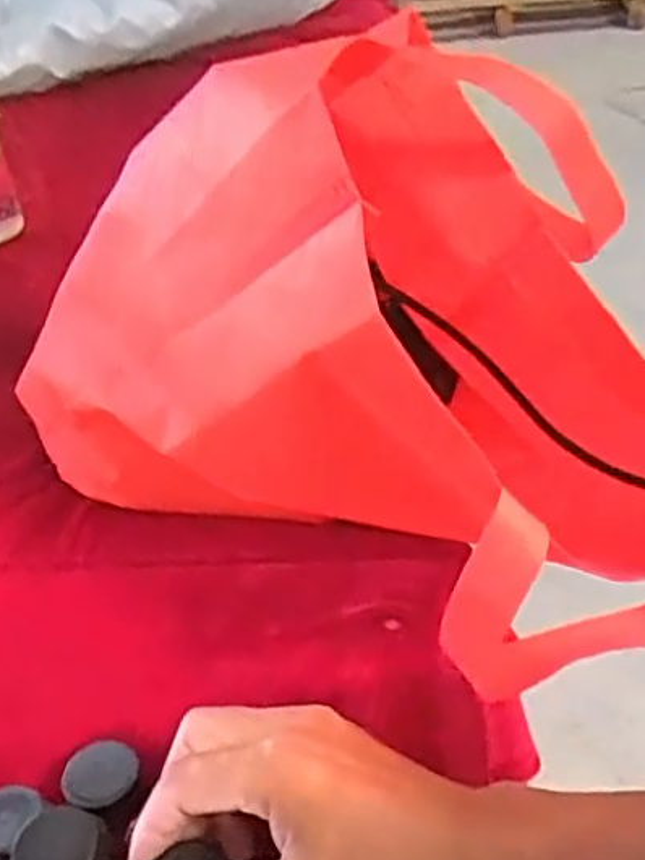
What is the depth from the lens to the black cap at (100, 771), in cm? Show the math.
Opposite edges: (61, 774), (140, 774)
Physical size across the view ≈ 3.4 cm
Size in the image = 140 - 61 = 79 px
Focal length ≈ 930 px
Distance = focal length × physical size / size in the image = 930 × 3.4 / 79 = 40.0 cm
